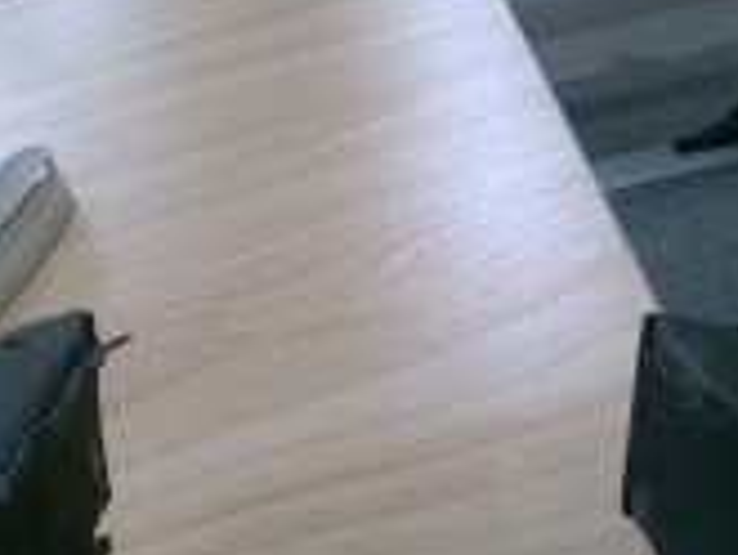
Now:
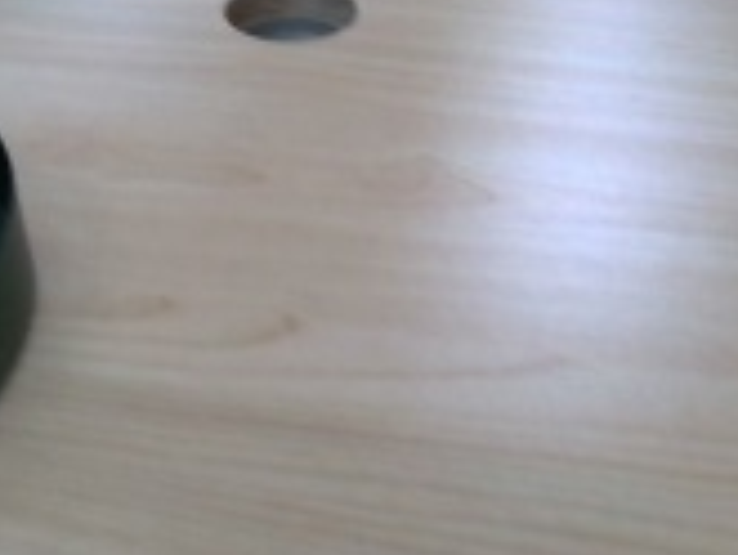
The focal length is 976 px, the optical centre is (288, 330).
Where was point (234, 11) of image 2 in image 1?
out of view
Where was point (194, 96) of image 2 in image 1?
out of view
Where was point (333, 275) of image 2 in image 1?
out of view
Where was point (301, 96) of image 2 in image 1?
out of view
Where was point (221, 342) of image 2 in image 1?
out of view
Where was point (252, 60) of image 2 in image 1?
out of view
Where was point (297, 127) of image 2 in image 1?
out of view
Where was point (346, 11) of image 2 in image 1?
out of view
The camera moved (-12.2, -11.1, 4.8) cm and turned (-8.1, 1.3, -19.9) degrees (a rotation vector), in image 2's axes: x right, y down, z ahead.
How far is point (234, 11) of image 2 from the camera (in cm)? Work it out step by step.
In image 1: out of view, so can't triangulate
Depth by eye: about 36.6 cm
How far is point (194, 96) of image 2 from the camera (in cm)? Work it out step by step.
In image 1: out of view, so can't triangulate
Depth by eye: about 32.2 cm
